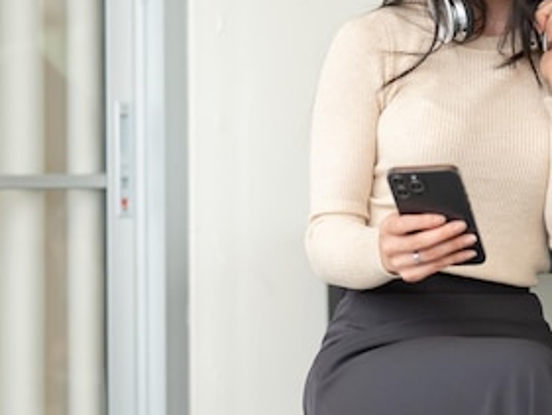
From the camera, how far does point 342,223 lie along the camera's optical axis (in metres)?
1.92

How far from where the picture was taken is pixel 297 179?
2.76 m

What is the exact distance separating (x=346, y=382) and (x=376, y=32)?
0.46 metres

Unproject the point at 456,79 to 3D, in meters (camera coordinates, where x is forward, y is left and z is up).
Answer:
(2.02, -0.23, 0.16)

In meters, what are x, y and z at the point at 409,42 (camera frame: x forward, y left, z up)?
(2.05, -0.17, 0.21)

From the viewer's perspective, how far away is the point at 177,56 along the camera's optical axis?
8.79 feet

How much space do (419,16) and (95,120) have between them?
796 mm

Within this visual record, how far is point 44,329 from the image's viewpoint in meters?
2.66

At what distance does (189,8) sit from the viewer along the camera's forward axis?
106 inches

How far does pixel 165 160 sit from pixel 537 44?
2.75 ft

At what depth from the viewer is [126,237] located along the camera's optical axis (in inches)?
106

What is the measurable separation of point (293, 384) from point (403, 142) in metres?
0.90

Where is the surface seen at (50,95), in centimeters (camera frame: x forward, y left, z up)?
(266, 38, 19)

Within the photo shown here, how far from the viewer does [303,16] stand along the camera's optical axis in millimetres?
2753

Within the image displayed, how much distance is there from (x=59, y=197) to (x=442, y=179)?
3.65 ft

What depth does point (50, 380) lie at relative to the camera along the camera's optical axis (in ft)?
8.75

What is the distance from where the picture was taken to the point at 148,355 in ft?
8.86

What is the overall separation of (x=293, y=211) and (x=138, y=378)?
39 cm

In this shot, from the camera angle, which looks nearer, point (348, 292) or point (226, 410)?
point (348, 292)

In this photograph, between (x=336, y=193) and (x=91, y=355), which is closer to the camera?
(x=336, y=193)

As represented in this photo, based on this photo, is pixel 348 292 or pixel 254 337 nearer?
pixel 348 292
